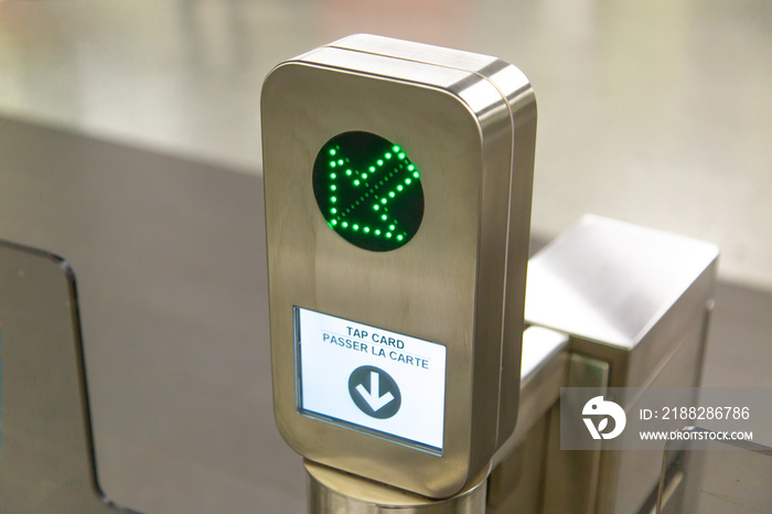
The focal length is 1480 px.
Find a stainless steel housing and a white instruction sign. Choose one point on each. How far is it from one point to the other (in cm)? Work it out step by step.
Stainless steel housing: pixel (420, 274), depth ≈ 101.9 cm
White instruction sign: pixel (371, 378), depth ≈ 108.6 cm
Offset across the image ≈ 8.5 cm
Depth offset = 108.6 − 101.9 = 6.7 cm
Straight-line distance = √(offset across the image² + depth offset²) = √(8.5² + 6.7²) = 10.8 cm
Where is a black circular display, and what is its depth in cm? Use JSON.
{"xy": [368, 191], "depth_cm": 102.8}
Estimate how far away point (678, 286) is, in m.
1.44
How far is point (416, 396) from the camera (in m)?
1.08
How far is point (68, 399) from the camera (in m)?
1.28
